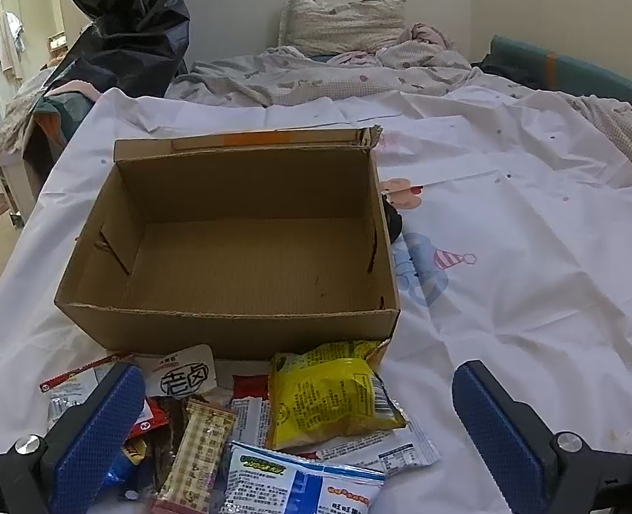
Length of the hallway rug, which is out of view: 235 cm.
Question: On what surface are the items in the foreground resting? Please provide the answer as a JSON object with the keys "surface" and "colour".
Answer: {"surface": "cloth sheet", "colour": "white"}

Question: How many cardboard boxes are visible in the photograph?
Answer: One cardboard box

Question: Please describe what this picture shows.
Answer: The picture shows an open, empty cardboard box on a white sheet, with an assortment of packaged items in front of it and the two jaws of a gripper at the lower edges.

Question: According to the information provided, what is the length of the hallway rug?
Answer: The hallway rug is 235 cm long.

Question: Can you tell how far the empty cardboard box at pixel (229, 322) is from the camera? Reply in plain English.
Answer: I'd say 26.1 cm.

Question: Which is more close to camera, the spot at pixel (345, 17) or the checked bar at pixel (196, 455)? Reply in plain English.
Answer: I'd say the checked bar.

